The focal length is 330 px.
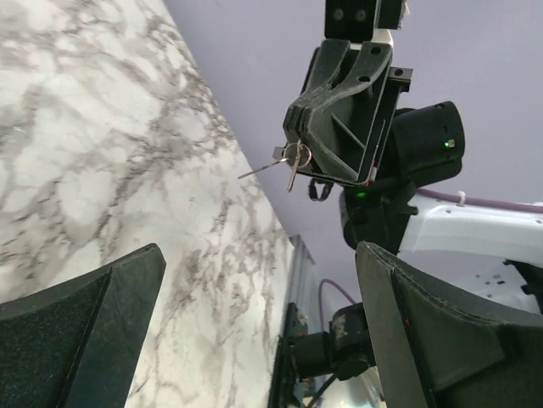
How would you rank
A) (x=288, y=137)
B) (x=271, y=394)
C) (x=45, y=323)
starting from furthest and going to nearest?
(x=271, y=394) > (x=288, y=137) > (x=45, y=323)

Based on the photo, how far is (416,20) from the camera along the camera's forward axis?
0.54 metres

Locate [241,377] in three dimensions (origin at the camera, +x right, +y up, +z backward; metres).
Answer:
(-0.039, -0.201, -0.393)

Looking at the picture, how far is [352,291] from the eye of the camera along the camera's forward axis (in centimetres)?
83.4

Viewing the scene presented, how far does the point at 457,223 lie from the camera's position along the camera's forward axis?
34.4 centimetres

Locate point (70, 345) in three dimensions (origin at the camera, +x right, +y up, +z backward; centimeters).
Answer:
(-5.0, -3.4, -8.1)

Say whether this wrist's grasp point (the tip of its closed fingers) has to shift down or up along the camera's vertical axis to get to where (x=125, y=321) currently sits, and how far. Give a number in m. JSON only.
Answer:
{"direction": "down", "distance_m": 0.019}

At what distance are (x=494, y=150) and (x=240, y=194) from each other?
1.552 ft

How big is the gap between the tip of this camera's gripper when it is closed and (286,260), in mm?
528

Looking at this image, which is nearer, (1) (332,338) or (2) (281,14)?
(1) (332,338)

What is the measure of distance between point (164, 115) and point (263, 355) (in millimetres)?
350

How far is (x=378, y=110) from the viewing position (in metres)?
0.25

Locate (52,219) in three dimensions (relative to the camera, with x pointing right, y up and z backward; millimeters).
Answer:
(-164, -8, -243)

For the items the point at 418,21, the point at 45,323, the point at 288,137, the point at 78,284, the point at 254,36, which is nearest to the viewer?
the point at 45,323

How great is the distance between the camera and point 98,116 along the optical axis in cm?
32.3

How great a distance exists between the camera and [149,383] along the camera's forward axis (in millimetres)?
271

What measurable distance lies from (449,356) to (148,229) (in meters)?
0.31

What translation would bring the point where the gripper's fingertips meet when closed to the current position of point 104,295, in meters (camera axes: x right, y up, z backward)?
(-0.043, -0.007, 0.052)

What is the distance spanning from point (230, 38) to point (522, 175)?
0.60 metres

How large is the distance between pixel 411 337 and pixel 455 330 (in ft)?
0.08

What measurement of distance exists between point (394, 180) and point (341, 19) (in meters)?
0.15

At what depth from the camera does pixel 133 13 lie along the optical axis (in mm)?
451

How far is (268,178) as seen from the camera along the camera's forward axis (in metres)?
0.71

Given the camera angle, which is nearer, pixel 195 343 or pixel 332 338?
pixel 195 343

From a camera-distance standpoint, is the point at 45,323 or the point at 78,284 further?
the point at 78,284

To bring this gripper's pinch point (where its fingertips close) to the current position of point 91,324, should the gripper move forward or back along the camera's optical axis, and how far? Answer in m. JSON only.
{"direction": "back", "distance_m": 0.059}

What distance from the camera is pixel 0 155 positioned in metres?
0.22
